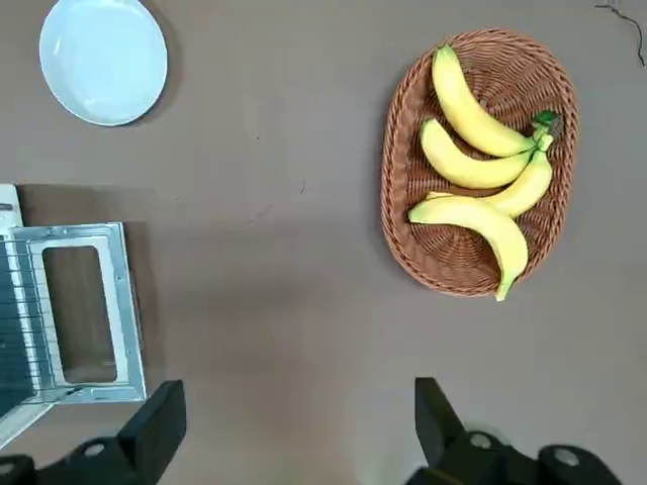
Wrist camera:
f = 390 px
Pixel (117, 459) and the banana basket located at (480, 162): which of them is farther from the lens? The banana basket located at (480, 162)
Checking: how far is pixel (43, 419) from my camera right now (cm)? 68.6 centimeters
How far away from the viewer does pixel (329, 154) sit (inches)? 22.9 inches
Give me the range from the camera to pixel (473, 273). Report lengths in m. 0.572 meters
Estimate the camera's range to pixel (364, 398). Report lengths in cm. 64.6 centimeters
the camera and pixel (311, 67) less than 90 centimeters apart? Yes
